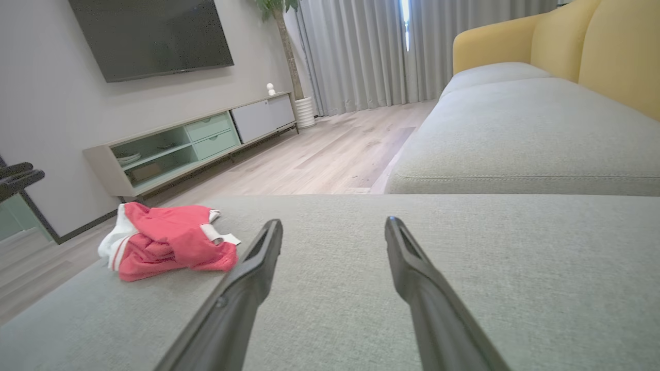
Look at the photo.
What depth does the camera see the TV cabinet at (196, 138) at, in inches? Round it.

Maybe 79in.

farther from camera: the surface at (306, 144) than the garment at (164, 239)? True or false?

True.

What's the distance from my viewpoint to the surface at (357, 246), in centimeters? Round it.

Roughly 28cm.

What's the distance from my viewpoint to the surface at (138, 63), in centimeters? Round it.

Approximately 184cm.

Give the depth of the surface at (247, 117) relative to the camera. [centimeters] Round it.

Estimated at 241cm.

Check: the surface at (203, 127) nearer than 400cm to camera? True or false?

True.

